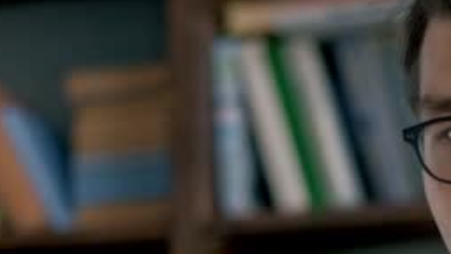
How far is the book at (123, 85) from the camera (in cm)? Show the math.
Edge pixels: (63, 89), (170, 74)
True size ≈ 20.0 cm
Size in pixels = sqrt((170 - 63)^2 + (89 - 74)^2) = 108 px
Focal length ≈ 1260 px
Depth = focal length * true size / size in pixels = 1260 * 20.0 / 108 = 233.3 cm
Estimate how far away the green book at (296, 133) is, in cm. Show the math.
Edge pixels: (271, 35), (322, 209)
True size ≈ 31.1 cm
Size in pixels = sqrt((322 - 271)^2 + (209 - 35)^2) = 181 px
Depth = focal length * true size / size in pixels = 1260 * 31.1 / 181 = 216.5 cm
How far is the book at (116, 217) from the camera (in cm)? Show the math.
Edge pixels: (74, 219), (169, 213)
True size ≈ 17.2 cm
Size in pixels = sqrt((169 - 74)^2 + (219 - 213)^2) = 95 px
Depth = focal length * true size / size in pixels = 1260 * 17.2 / 95 = 228.1 cm
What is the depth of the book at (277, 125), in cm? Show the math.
Edge pixels: (248, 38), (295, 214)
True size ≈ 31.3 cm
Size in pixels = sqrt((295 - 248)^2 + (214 - 38)^2) = 182 px
Depth = focal length * true size / size in pixels = 1260 * 31.3 / 182 = 216.7 cm
